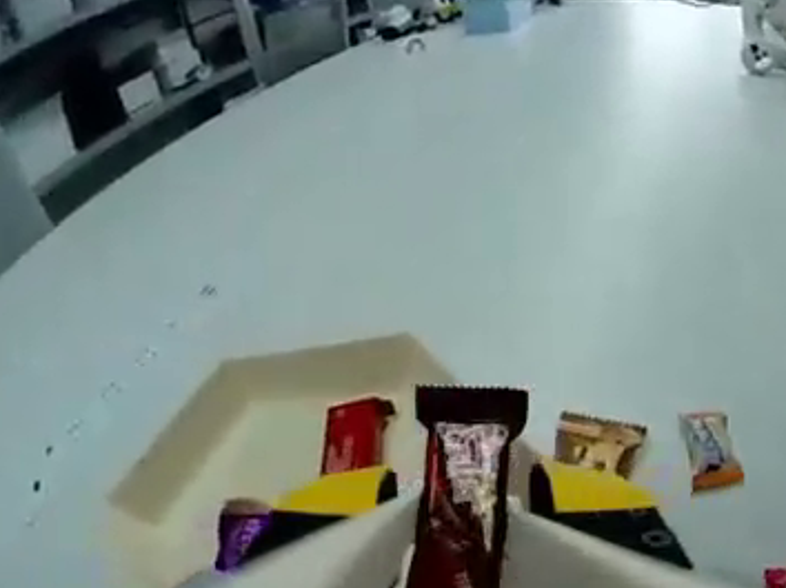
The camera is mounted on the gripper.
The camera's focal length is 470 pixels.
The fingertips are 87mm off the table.
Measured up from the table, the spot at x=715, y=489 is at 0mm.
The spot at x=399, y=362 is 23mm above the table.
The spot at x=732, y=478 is 0mm above the table.
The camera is 200mm above the table.
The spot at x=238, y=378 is 25mm above the table.
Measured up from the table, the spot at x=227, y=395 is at 21mm.
